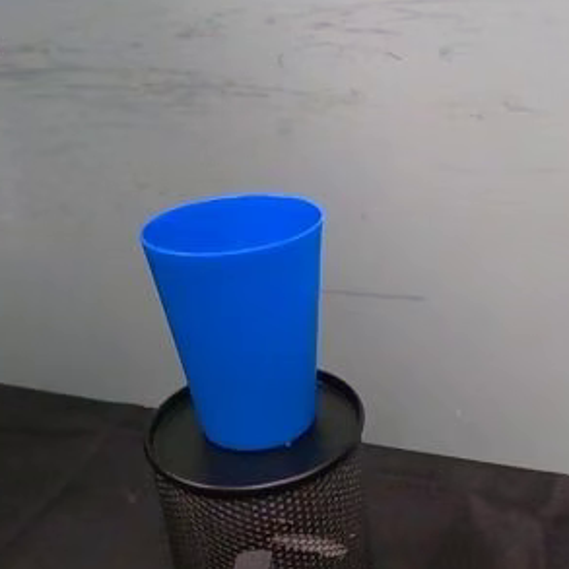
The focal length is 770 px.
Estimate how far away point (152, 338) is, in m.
0.856
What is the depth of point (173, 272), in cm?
24.3
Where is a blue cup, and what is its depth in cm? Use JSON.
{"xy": [232, 259], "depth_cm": 23.6}
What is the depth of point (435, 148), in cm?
66.2
